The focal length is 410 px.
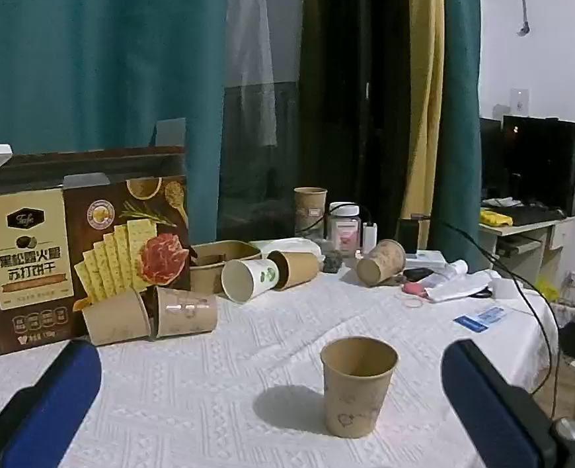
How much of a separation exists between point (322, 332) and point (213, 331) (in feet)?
0.522

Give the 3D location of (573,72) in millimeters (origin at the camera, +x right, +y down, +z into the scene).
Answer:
(1557, -853, 1670)

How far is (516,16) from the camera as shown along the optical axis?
1824mm

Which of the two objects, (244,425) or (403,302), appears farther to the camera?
(403,302)

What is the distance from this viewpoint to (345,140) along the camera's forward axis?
4.622 feet

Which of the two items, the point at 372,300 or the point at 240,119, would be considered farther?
the point at 240,119

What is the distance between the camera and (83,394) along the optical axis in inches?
3.96

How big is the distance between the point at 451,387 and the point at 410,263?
724mm

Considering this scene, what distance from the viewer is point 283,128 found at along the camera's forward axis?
1576 mm

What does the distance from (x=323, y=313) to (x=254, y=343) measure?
142 millimetres

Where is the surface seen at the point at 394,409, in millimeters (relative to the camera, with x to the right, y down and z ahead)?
(118, 192, 408)

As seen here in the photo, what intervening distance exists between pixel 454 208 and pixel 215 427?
1.113 metres

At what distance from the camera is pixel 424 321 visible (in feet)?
2.002

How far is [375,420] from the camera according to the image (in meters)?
0.366

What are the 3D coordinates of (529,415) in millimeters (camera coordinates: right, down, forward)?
(57, 42, 76)

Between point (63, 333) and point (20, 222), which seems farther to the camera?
point (63, 333)

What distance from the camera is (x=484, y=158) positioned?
1.692 metres

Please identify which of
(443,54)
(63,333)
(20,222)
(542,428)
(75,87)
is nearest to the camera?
(542,428)

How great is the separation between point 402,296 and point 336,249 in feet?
0.749

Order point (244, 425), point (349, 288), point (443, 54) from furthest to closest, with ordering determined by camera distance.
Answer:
point (443, 54)
point (349, 288)
point (244, 425)

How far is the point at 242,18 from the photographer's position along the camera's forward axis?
1.567m

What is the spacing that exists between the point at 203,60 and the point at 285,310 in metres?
0.442

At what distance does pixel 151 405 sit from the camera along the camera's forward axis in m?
0.396
